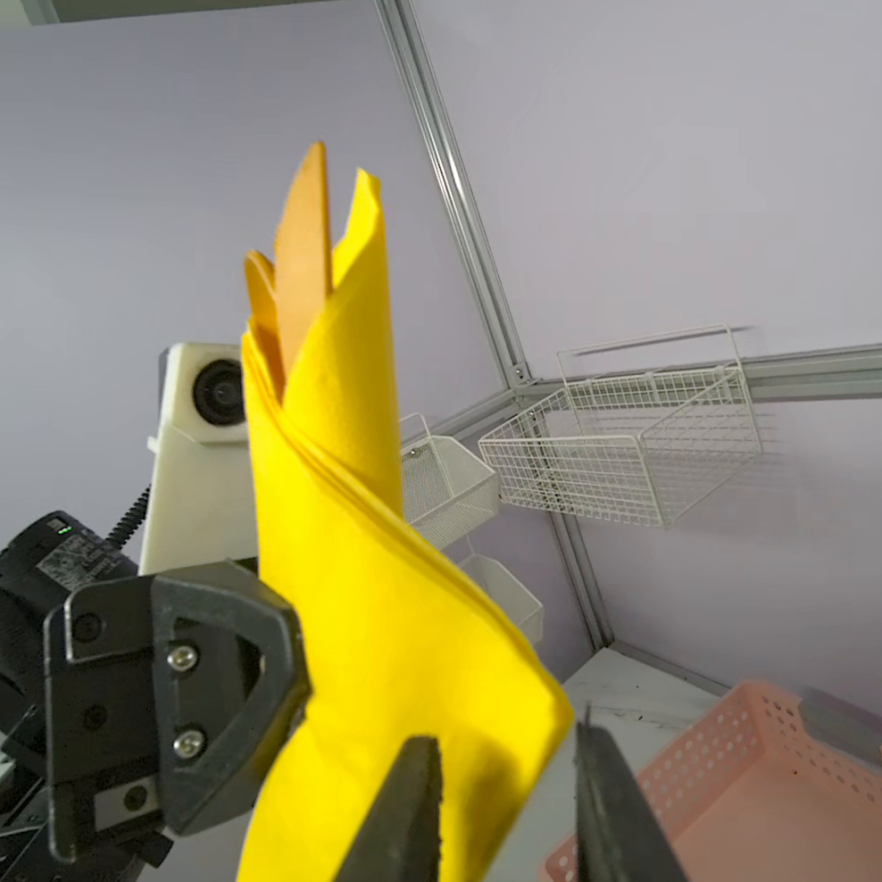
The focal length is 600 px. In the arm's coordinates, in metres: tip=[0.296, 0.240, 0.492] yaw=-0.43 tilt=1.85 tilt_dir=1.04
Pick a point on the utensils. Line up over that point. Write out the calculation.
Utensils: pixel (305, 240)
Where the gripper would land: (496, 774)
Offset right in the picture ≈ -0.012 m
Offset up in the picture ≈ 0.048 m
Picture right, in the arm's axes = (cos(yaw), sin(yaw)) = (cos(-0.43), sin(-0.43)) = (0.909, -0.417)
Picture up, in the arm's axes = (-sin(yaw), cos(yaw)) = (0.417, 0.909)
Move = offset right * picture right + offset up * picture up = -0.012 * (0.909, -0.417) + 0.048 * (0.417, 0.909) = (0.009, 0.049) m
Target = tip + move = (0.296, 0.240) + (0.009, 0.049) = (0.305, 0.289) m
Distance to move = sqrt(0.009^2 + 0.049^2) = 0.050 m
Lined up before the move (within 0.02 m)? 0.050 >= 0.02, so no
